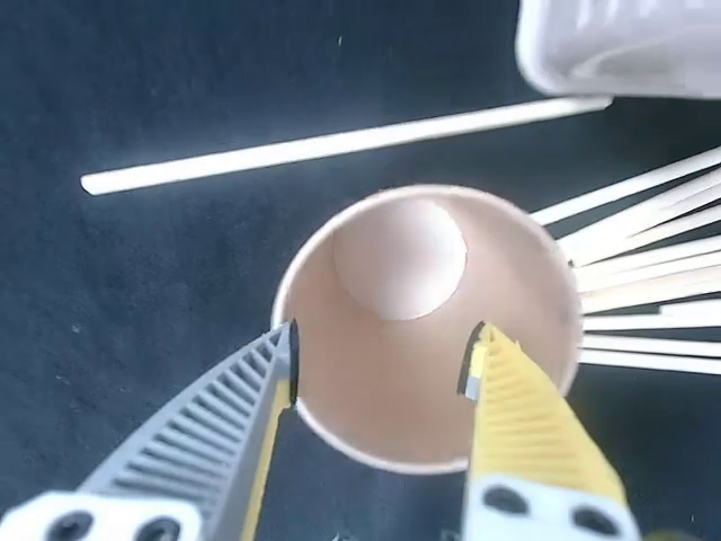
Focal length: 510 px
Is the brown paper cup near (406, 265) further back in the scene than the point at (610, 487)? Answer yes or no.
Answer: yes
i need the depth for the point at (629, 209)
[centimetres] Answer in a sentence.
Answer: The estimated depth of the point at (629, 209) from the camera is 20.7 cm.
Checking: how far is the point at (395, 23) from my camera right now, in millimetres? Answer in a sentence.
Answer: Looking through the camera, the point at (395, 23) is about 185 mm away.
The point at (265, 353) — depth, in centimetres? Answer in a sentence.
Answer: The camera sees the point at (265, 353) at a depth of 12.1 cm.
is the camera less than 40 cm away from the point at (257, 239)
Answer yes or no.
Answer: yes
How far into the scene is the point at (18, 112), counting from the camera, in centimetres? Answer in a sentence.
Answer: From the viewpoint of this photo, the point at (18, 112) is 19.7 cm away.
